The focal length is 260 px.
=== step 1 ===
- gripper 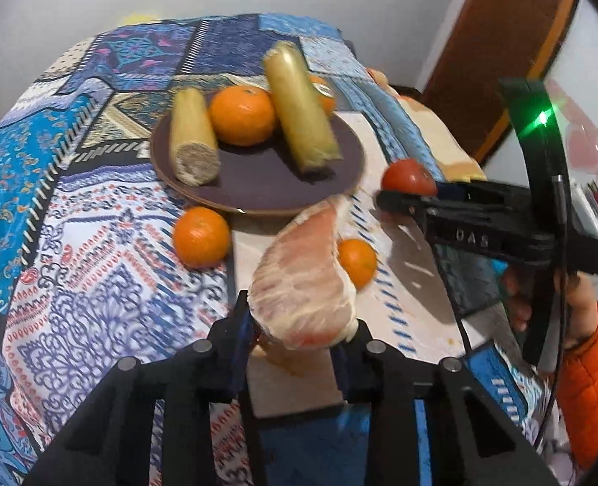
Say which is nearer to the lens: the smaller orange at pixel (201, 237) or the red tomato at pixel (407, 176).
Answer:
the smaller orange
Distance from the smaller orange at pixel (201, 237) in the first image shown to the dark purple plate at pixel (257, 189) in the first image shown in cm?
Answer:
roughly 6.7cm
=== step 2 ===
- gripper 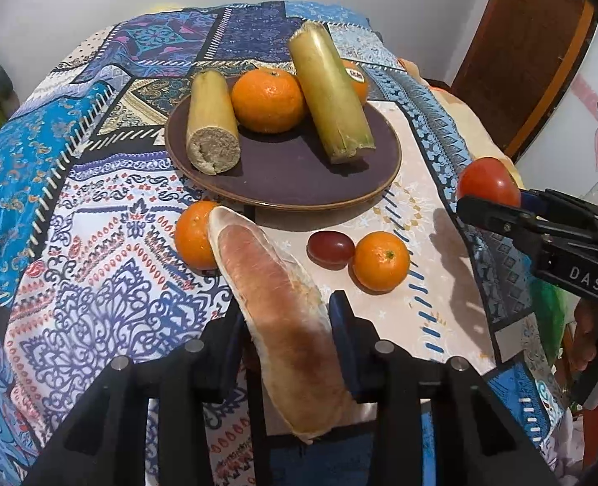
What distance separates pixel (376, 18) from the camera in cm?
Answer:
roughly 102.5cm
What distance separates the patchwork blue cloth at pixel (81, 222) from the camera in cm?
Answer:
roughly 13.5cm
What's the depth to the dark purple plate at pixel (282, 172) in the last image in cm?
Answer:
roughly 17.6cm
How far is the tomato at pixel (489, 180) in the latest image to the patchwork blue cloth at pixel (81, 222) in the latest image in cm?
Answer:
roughly 27.3cm
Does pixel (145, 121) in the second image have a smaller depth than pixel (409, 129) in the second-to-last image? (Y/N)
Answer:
Y
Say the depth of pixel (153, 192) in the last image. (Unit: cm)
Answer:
roughly 15.6cm
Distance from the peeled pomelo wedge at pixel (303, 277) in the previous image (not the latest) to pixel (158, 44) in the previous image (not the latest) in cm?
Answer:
roughly 49.1cm
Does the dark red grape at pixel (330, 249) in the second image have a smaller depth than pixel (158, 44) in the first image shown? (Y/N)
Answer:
Y
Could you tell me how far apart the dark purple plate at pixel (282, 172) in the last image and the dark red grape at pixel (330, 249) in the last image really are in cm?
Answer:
roughly 7.0cm
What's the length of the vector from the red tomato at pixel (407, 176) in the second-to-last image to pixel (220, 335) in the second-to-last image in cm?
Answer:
roughly 17.5cm
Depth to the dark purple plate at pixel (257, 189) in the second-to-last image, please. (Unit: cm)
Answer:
roughly 18.8cm
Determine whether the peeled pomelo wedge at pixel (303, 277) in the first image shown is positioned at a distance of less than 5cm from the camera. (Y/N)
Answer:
N
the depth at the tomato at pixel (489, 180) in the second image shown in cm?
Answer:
roughly 12.2cm
